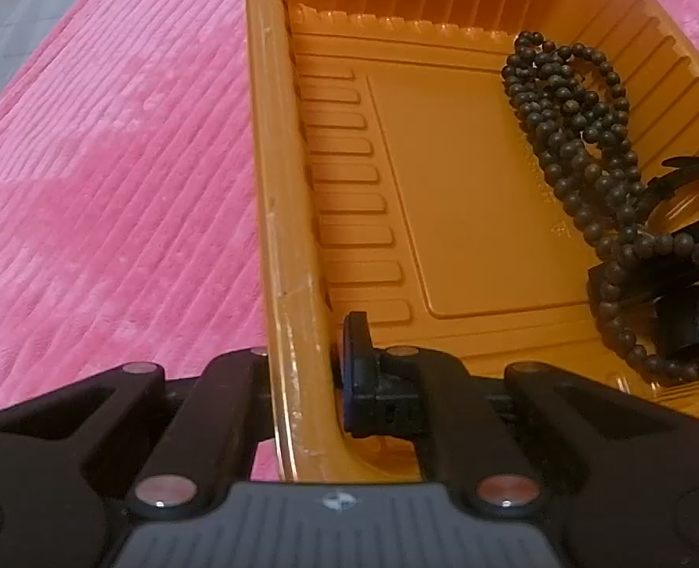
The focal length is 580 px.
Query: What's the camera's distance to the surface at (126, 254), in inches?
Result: About 12.9 in.
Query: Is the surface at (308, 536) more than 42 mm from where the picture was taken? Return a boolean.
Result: True
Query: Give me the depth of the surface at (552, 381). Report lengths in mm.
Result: That's 89 mm.
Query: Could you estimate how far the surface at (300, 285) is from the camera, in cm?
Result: I'd estimate 12.2 cm.
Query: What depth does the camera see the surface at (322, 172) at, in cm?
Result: Its depth is about 21.8 cm.
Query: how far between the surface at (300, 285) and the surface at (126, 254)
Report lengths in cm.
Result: The distance is about 23.8 cm.
